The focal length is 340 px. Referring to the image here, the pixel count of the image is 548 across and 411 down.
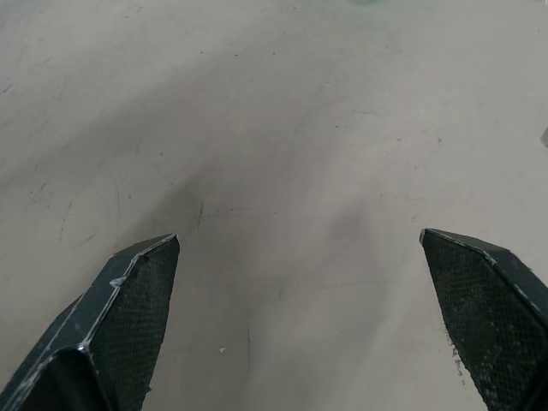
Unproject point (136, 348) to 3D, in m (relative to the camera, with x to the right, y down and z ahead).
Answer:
(-0.028, 0.030, 0.070)

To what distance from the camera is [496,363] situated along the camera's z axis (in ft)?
0.225

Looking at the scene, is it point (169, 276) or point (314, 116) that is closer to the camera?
point (169, 276)

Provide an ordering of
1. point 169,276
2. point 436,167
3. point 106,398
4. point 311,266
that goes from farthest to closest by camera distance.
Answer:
point 436,167 → point 311,266 → point 169,276 → point 106,398

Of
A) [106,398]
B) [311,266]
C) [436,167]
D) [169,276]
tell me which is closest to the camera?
[106,398]

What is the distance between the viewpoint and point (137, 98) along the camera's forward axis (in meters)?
0.158

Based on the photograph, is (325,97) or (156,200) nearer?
(156,200)

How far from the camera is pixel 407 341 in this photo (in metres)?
0.110

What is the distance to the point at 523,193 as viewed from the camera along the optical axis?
5.83 inches

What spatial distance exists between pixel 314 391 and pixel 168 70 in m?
0.156

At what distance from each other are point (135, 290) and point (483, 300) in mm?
76

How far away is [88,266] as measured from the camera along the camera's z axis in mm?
116

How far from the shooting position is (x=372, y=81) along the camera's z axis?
178 mm

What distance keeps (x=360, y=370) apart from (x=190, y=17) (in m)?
0.197

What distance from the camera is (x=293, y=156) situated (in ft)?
0.488

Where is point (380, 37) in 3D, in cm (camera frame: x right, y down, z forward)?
(6.6, -10.0, 19.8)

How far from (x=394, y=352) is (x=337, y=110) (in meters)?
0.111

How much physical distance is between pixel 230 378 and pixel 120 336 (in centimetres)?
4.9

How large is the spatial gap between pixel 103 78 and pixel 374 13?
165 millimetres

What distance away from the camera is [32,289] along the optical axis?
11.1 cm

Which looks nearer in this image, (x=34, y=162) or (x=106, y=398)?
(x=106, y=398)

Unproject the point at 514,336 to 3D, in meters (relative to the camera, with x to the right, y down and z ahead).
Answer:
(0.047, 0.025, 0.064)

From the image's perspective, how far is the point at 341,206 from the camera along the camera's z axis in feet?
0.451
